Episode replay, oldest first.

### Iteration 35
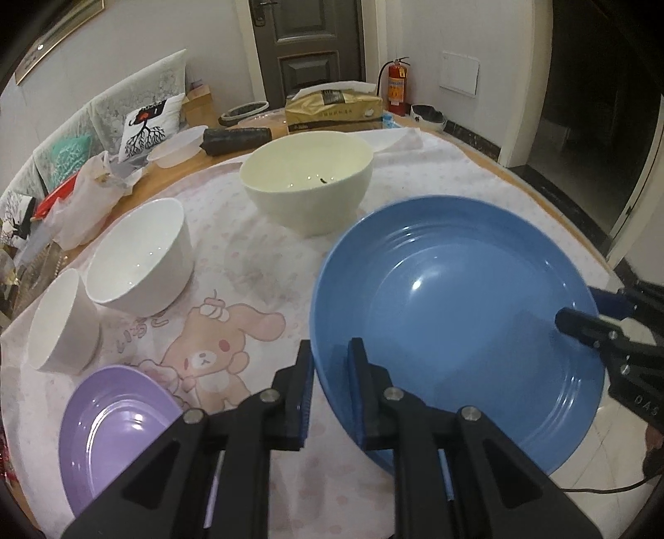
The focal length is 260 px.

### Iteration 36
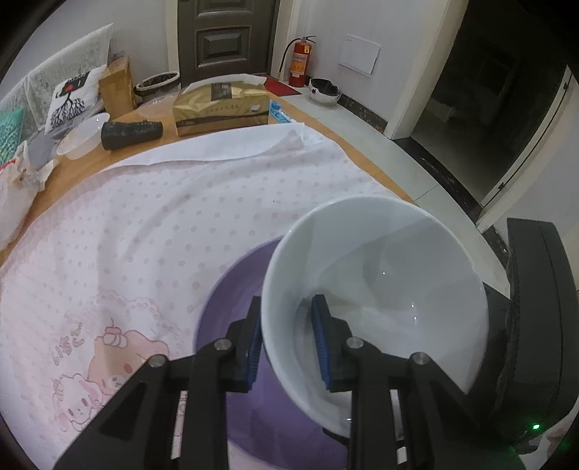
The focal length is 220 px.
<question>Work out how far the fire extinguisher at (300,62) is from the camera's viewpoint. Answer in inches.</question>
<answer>About 53.7 in</answer>
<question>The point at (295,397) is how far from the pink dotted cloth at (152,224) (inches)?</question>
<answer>About 9.2 in</answer>
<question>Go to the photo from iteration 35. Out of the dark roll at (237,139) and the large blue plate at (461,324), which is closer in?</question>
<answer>The large blue plate</answer>
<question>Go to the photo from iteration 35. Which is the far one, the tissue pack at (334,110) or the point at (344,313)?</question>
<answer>The tissue pack at (334,110)</answer>
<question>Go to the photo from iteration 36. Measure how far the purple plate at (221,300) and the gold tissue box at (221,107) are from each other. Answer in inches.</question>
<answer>About 11.5 in</answer>
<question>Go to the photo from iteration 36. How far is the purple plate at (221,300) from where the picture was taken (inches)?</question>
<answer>About 6.2 in</answer>
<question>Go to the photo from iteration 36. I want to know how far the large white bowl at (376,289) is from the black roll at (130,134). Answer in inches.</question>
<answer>About 16.3 in</answer>
